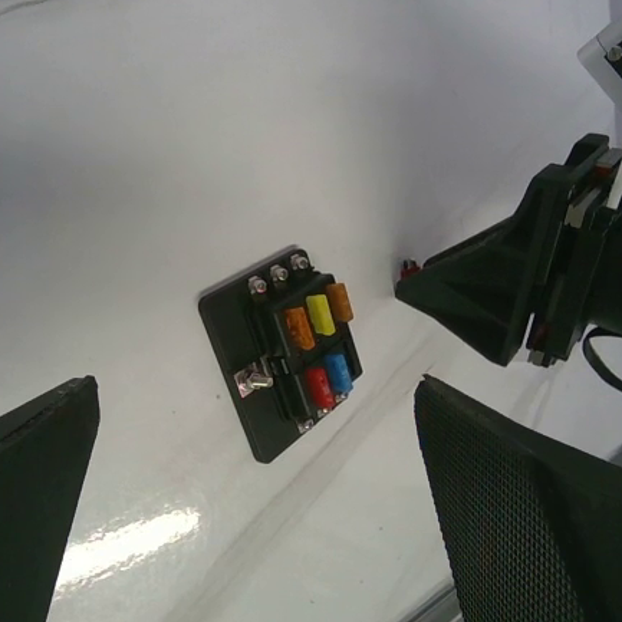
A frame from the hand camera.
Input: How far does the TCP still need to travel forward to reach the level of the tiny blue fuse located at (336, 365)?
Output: Approx. 66 millimeters.
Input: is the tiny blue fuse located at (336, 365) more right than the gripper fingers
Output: Yes.
